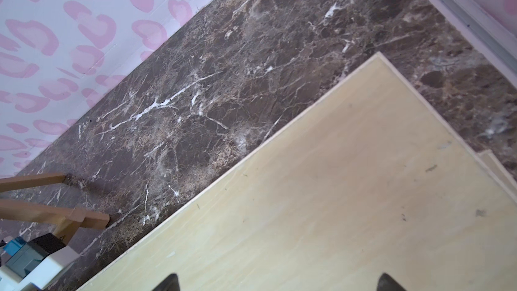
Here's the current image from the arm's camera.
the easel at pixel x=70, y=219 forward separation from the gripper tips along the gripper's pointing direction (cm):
14.3
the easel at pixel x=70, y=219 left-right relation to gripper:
left
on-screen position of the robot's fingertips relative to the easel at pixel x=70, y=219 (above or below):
below
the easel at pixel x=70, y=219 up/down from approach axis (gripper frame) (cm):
down: 12.1
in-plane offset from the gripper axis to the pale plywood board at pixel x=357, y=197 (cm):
right: 6.9; down: 3.0
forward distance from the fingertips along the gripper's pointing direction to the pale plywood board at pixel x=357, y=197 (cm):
7.9
